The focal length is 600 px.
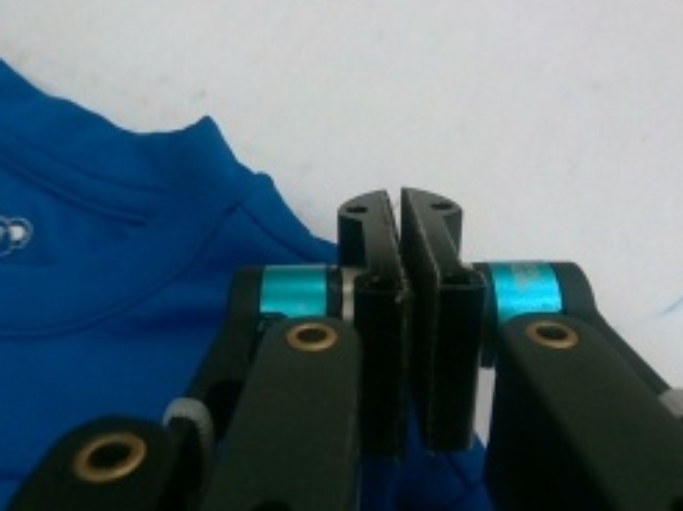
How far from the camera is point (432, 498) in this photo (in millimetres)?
101

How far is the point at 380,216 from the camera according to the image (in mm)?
107

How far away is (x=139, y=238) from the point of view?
15.0 centimetres

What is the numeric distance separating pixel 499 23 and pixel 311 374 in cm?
17.2

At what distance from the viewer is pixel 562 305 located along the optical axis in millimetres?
85

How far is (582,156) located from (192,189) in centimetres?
10.7

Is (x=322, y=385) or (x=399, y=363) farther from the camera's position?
(x=399, y=363)

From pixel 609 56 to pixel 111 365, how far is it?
0.170 m

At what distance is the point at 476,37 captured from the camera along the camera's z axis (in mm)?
198

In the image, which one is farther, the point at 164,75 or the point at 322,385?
the point at 164,75

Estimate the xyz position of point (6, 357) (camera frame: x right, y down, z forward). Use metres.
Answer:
(-0.074, 0.023, 0.131)

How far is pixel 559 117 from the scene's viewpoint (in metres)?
0.176

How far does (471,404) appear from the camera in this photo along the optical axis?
0.290 ft

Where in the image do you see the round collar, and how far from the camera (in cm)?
(9,280), 14.5 cm

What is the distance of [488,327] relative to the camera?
87 millimetres

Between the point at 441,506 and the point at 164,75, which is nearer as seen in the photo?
the point at 441,506

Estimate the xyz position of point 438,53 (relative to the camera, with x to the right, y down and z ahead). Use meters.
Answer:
(0.031, -0.066, 0.194)

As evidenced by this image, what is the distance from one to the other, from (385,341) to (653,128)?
129mm
